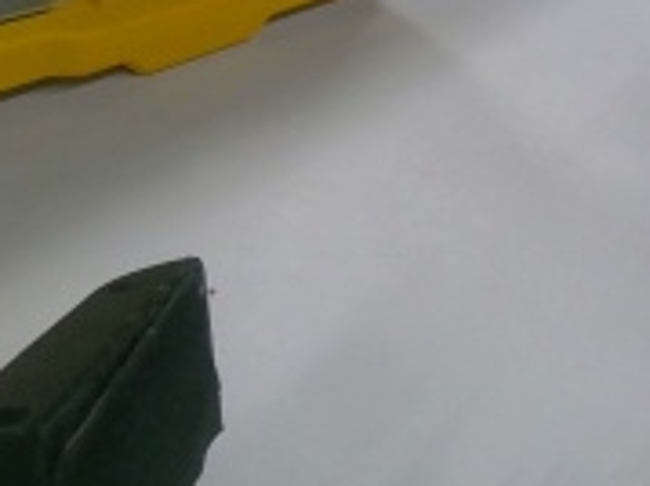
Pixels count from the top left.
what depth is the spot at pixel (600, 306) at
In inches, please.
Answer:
Somewhere near 9.7 inches.
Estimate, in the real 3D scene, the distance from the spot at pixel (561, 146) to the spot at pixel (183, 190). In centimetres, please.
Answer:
About 14.7 centimetres.
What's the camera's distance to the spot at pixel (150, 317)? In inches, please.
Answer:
Somewhere near 3.2 inches.
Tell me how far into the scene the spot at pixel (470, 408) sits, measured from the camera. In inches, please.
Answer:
Roughly 8.3 inches from the viewpoint.
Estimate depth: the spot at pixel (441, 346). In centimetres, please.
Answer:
About 22.4 centimetres from the camera.
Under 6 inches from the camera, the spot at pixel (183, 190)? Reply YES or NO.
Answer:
NO
